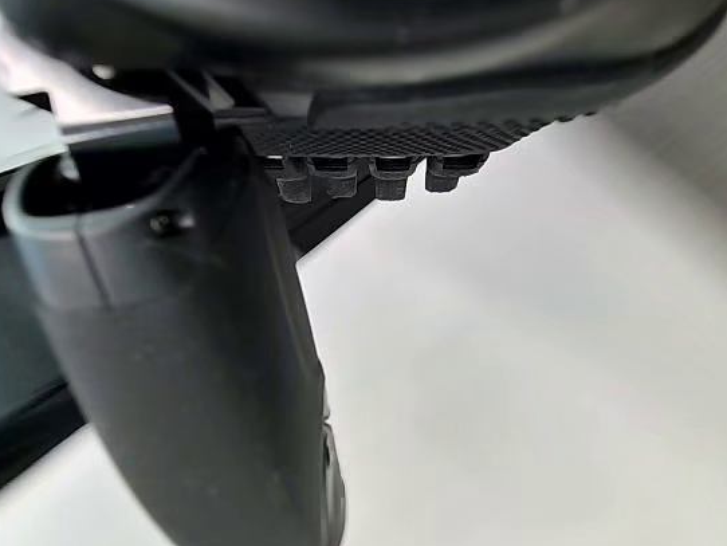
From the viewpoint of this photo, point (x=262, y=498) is 64 mm away.
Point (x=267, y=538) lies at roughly 69 mm from the camera.
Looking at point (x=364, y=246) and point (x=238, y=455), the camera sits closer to point (x=238, y=455).
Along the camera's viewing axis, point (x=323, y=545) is 77 mm out.
